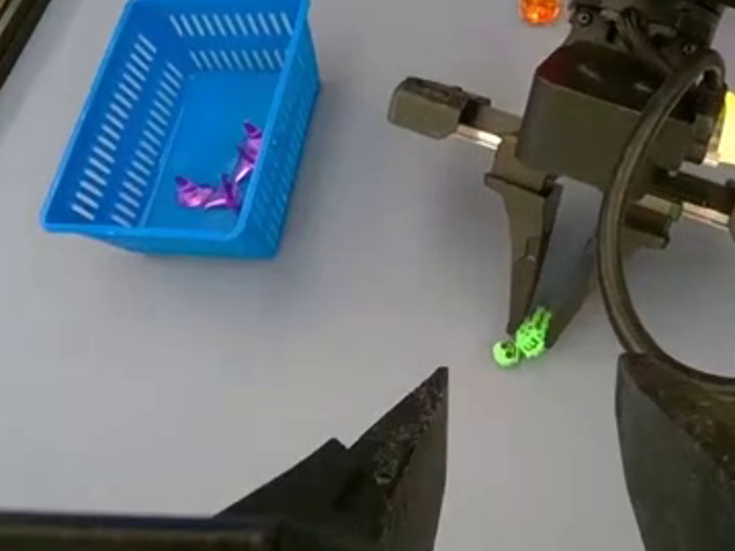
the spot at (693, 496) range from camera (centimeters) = 7.2
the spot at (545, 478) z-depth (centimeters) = 28.6
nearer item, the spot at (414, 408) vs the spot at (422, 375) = spot at (414, 408)
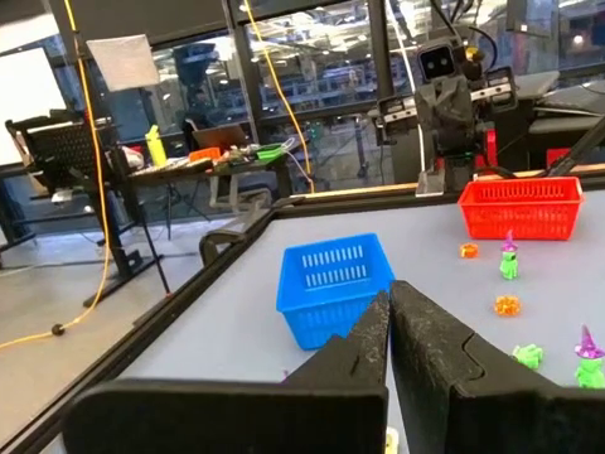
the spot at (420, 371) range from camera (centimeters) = 7.2
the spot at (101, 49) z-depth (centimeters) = 252.2
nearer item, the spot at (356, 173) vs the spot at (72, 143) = spot at (72, 143)
